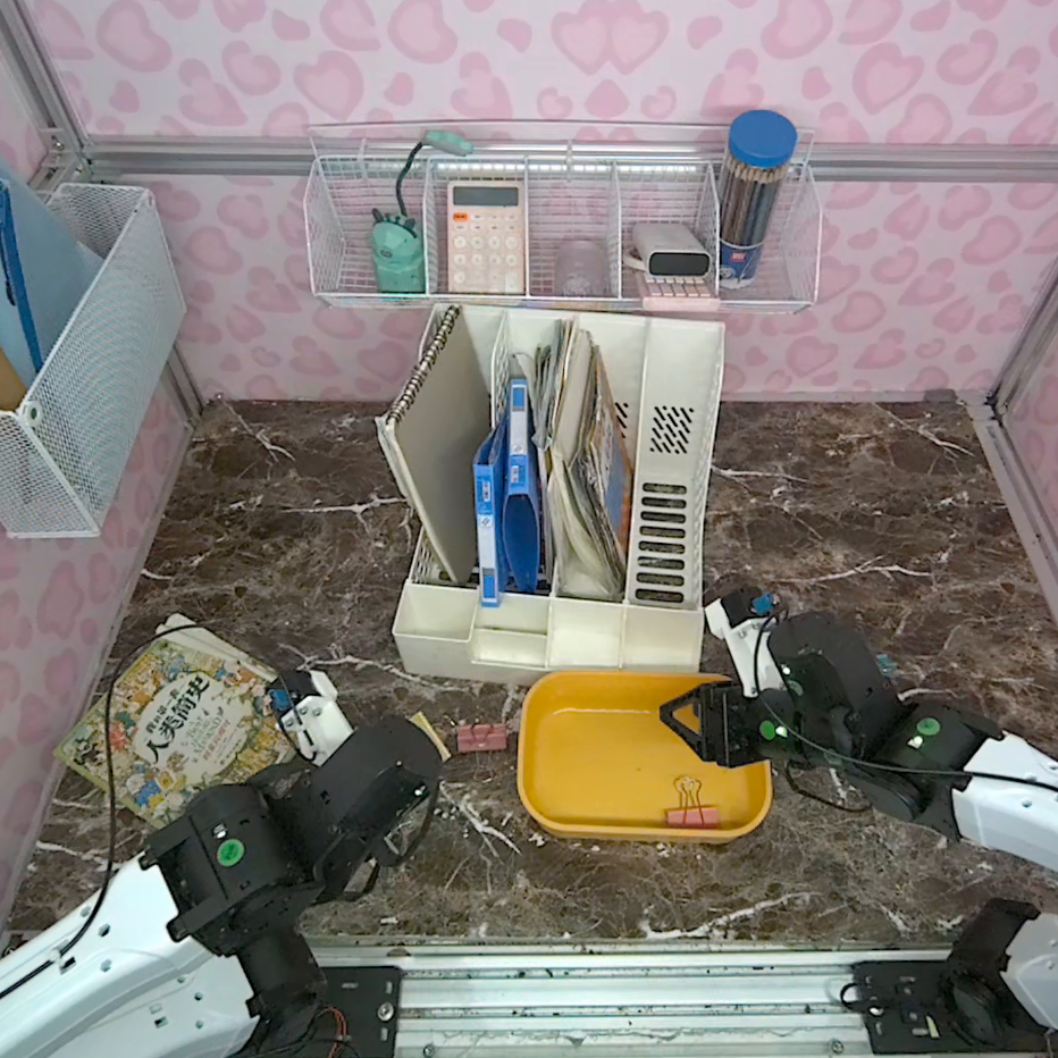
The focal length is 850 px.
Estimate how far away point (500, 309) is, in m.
0.960
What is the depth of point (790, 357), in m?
1.222
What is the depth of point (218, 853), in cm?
50.0
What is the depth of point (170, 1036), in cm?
58.3
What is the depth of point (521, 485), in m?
0.844
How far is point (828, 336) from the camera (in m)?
1.190
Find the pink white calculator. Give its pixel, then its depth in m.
(485, 234), 0.968 m
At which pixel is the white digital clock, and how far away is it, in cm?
(668, 254), 90.2 cm
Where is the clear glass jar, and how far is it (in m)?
(580, 267), 0.972 m
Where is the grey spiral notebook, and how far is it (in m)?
(431, 421), 0.868 m
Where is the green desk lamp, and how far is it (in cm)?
(397, 250), 92.6 cm
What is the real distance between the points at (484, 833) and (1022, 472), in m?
0.886
